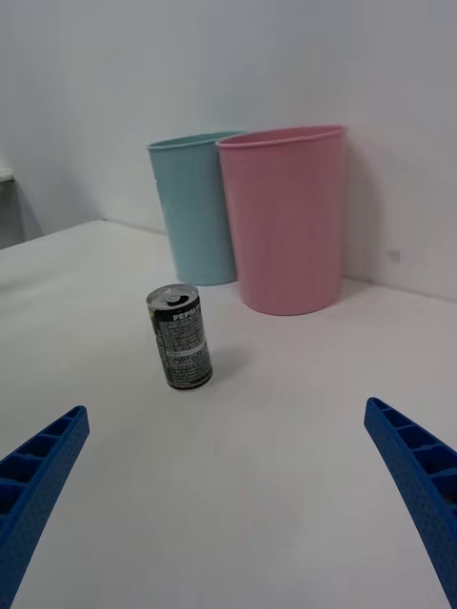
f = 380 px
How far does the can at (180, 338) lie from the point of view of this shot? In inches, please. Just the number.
14.4

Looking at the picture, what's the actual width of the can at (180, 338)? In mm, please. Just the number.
49

